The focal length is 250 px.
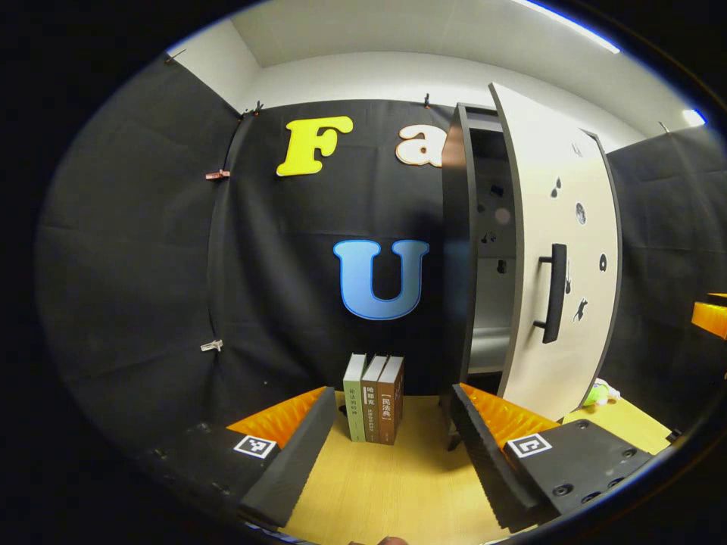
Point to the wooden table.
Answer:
(394, 485)

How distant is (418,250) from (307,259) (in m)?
0.391

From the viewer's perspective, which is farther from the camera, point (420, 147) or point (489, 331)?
point (420, 147)

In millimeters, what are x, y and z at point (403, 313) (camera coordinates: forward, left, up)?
(839, -139, -167)

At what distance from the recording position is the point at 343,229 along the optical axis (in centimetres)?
84.0

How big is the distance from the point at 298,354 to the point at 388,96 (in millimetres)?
1286

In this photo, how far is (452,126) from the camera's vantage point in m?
0.478

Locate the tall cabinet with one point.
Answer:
(456, 250)

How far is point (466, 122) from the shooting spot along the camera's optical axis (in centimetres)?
39.0

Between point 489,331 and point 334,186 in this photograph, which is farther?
point 334,186

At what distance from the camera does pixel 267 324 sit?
32.52 inches

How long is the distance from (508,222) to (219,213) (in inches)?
39.63

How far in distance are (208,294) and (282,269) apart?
29.5 cm

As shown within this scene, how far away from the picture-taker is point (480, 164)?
666 millimetres

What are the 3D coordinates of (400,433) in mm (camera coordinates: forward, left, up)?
(557, -90, -536)

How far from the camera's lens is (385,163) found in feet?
2.682

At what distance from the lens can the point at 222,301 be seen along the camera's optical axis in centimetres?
75.9

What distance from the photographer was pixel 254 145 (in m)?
0.804

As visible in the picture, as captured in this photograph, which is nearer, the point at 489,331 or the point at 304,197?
the point at 489,331
